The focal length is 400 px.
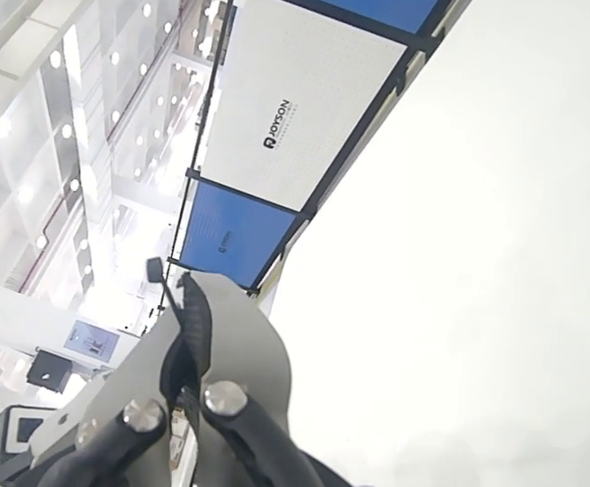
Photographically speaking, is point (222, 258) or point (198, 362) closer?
point (198, 362)

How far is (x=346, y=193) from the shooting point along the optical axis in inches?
22.10

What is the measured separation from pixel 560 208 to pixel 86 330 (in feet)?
12.16

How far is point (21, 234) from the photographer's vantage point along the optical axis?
457.3 cm

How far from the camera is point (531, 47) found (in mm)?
308

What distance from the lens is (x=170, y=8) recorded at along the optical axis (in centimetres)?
638.4

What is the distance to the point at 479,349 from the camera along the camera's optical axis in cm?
22.1

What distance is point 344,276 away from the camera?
43.7 centimetres

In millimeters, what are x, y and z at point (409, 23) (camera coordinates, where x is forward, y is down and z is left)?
(2129, -958, -466)

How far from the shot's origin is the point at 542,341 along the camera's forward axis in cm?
19.1

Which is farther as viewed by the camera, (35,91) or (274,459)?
(35,91)

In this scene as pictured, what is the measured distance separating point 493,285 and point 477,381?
0.05m

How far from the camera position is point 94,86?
4976 millimetres

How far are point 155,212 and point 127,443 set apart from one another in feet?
20.48

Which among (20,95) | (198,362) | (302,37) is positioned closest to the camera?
(198,362)

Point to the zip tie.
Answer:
(155, 271)

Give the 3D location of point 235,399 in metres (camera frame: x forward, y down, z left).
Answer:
(0.082, 0.034, 0.013)

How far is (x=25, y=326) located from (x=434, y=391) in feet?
12.78
